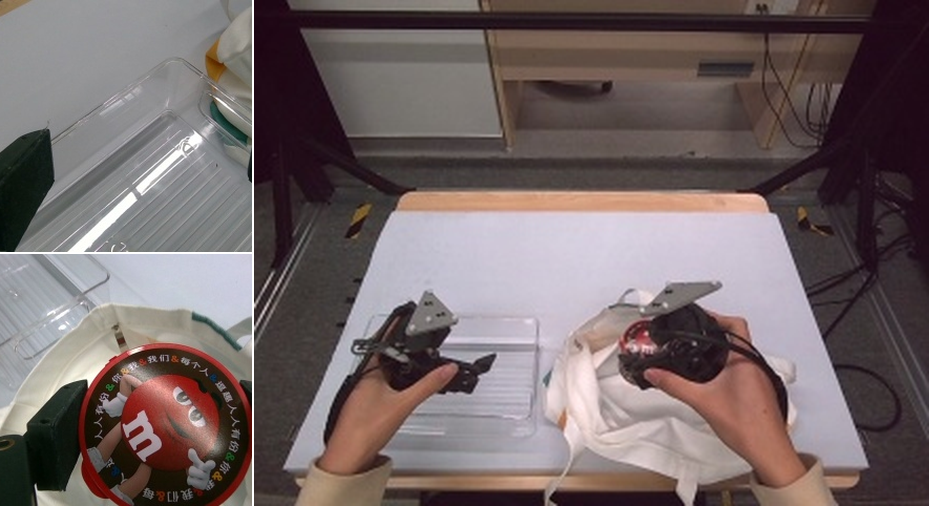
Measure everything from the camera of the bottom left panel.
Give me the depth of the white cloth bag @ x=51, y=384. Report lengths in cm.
Looks like 20.5 cm.
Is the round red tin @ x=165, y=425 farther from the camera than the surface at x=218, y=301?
no
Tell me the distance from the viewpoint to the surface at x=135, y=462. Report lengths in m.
It's about 0.071 m away.
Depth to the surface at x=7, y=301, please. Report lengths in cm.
I'd estimate 31.7 cm.
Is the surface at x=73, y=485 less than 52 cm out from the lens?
yes
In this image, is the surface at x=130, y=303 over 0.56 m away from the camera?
no
